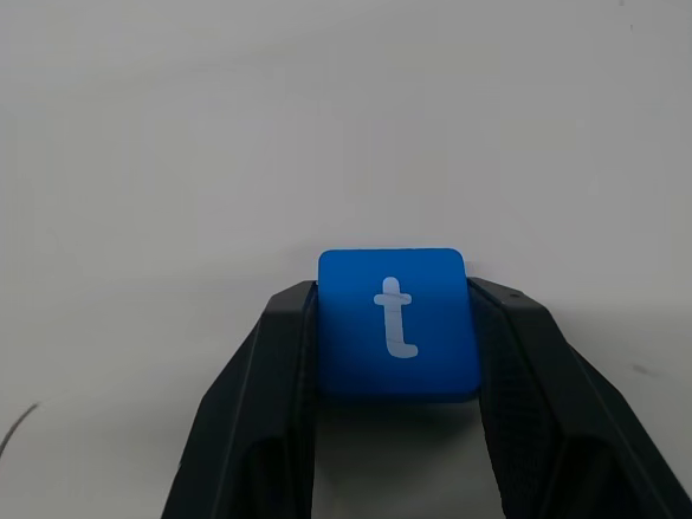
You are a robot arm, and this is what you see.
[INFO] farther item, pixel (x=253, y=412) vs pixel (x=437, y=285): pixel (x=437, y=285)
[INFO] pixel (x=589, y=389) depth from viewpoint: 6 centimetres
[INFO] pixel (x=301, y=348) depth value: 7 centimetres
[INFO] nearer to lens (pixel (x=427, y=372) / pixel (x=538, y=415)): pixel (x=538, y=415)
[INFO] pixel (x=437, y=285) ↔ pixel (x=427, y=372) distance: 2 centimetres
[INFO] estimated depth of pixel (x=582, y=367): 7 centimetres
